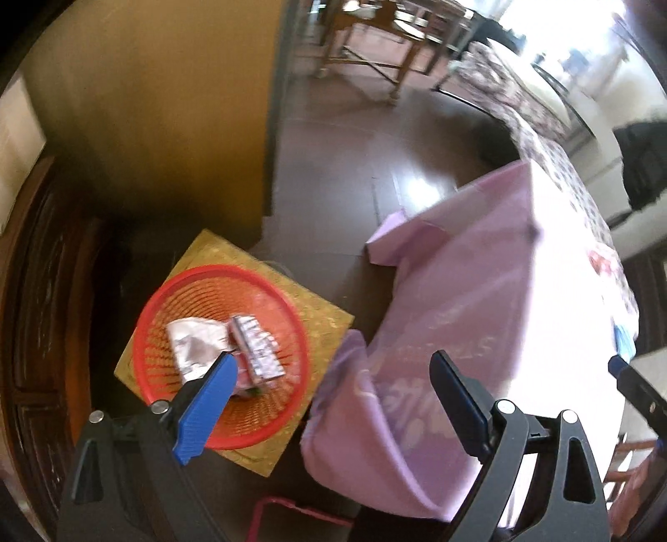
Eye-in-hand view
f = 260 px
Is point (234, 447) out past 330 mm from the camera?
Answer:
No.
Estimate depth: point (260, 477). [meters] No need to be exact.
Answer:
0.48 m.
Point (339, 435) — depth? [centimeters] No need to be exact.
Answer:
29 cm.
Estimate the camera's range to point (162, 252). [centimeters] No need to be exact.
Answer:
58 cm.
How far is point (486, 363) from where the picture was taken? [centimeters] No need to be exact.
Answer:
18 cm.
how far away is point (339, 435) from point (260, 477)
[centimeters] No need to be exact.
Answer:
39 cm.
